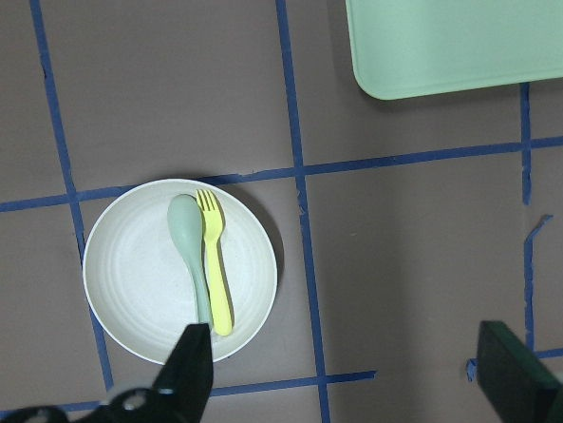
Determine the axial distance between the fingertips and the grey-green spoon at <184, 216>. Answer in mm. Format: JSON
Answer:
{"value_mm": 291}
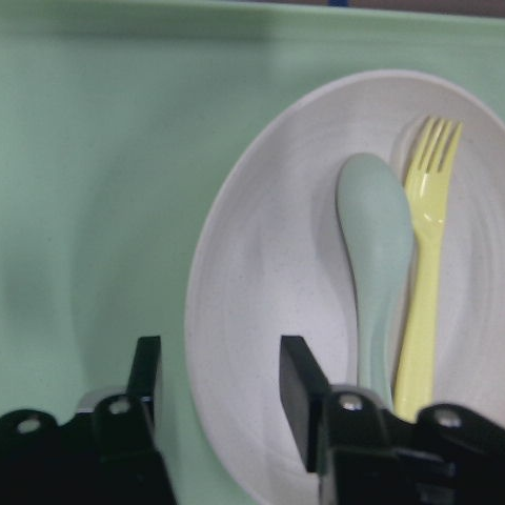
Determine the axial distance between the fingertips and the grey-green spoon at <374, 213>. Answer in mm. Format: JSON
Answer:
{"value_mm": 70}
